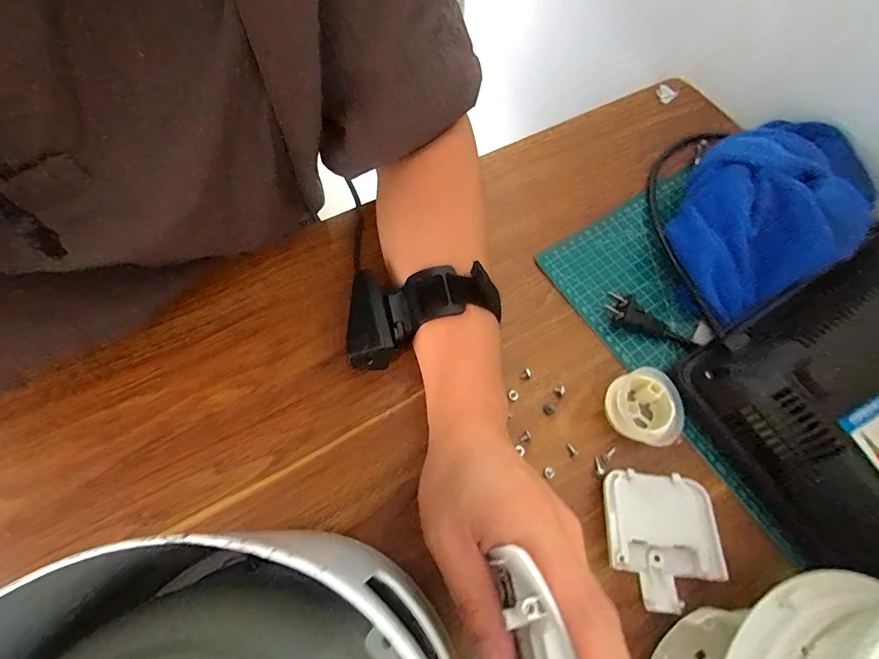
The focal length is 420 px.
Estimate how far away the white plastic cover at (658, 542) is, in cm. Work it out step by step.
Edges: (671, 474), (670, 615)
True size ≈ 9.2 cm
Size in pixels = √((671 - 670)² + (615 - 474)²) = 141 px
Depth = focal length × true size / size in pixels = 420 × 9.2 / 141 = 27.4 cm
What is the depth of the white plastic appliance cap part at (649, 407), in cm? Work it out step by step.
Edges: (603, 407), (683, 407)
True size ≈ 5.7 cm
Size in pixels = 683 - 603 = 80 px
Depth = focal length × true size / size in pixels = 420 × 5.7 / 80 = 29.9 cm
